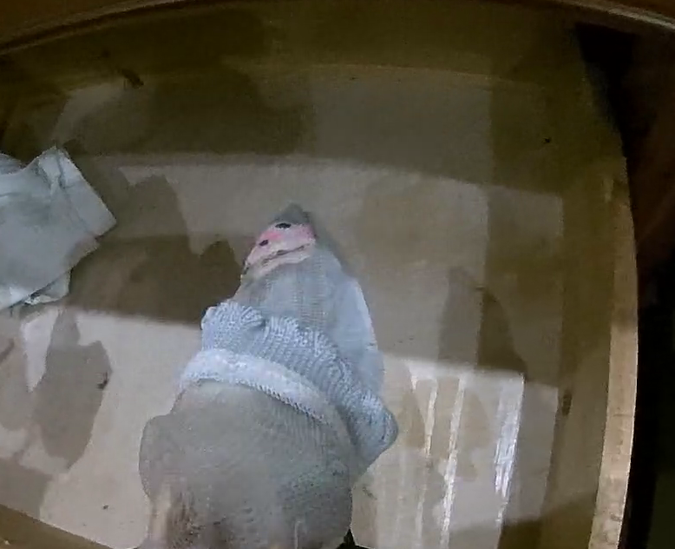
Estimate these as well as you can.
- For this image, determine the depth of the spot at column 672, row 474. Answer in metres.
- 0.244 metres
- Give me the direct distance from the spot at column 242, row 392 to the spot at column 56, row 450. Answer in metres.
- 0.188 metres
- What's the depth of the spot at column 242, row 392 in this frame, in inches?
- 3.9 inches
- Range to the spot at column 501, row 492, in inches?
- 7.7 inches
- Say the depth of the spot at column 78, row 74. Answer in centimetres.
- 31.3 centimetres
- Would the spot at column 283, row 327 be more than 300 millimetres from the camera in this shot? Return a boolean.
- false
